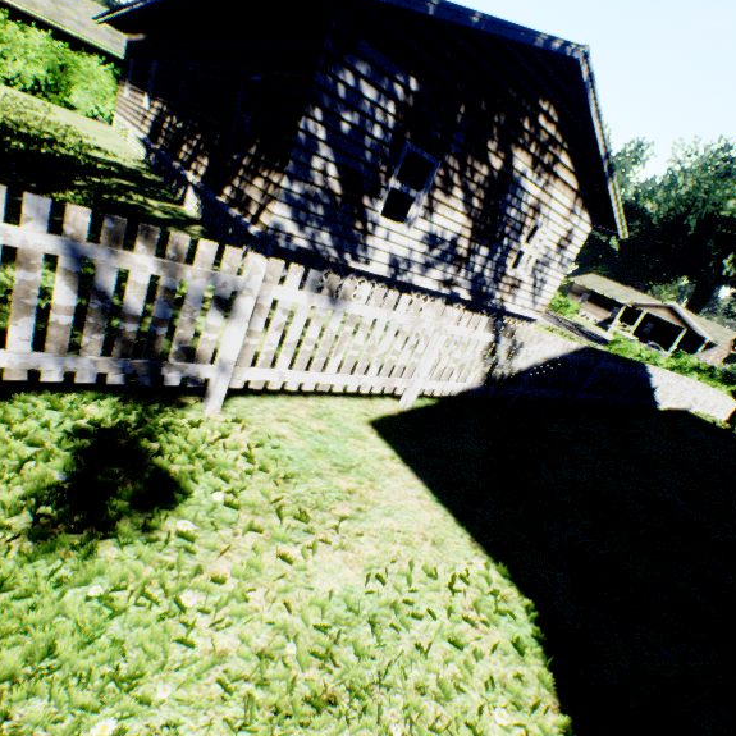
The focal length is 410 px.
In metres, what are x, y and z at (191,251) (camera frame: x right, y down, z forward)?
(-3.36, -2.24, 7.91)

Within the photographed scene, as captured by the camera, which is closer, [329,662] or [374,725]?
[374,725]

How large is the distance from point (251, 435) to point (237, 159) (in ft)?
23.0

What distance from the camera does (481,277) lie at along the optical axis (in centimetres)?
1100

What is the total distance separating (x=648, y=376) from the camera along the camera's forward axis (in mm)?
10716

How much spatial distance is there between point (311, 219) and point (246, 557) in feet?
20.6

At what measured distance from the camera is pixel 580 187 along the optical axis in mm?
11304

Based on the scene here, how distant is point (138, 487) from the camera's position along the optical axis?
8.71 ft

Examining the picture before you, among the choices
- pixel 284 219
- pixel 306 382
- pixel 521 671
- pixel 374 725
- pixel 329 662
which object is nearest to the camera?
pixel 374 725

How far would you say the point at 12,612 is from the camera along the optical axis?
6.12ft

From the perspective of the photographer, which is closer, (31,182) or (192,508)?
(192,508)

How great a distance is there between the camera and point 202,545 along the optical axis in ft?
8.27

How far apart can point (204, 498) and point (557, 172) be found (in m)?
11.5

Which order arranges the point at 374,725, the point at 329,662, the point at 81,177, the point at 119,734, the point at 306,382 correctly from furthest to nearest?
the point at 81,177
the point at 306,382
the point at 329,662
the point at 374,725
the point at 119,734

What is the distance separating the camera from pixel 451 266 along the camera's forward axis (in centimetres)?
1014

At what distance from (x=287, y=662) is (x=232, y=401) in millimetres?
2385

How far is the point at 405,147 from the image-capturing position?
771cm

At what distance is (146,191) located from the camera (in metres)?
11.0

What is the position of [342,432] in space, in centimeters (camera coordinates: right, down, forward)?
(-26, 65, 422)

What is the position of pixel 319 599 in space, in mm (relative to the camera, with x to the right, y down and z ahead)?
(-281, 1354, 2455)

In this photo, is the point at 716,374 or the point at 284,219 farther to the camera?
the point at 716,374

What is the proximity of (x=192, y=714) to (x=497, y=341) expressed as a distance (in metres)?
4.99

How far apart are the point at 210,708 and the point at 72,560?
1015mm
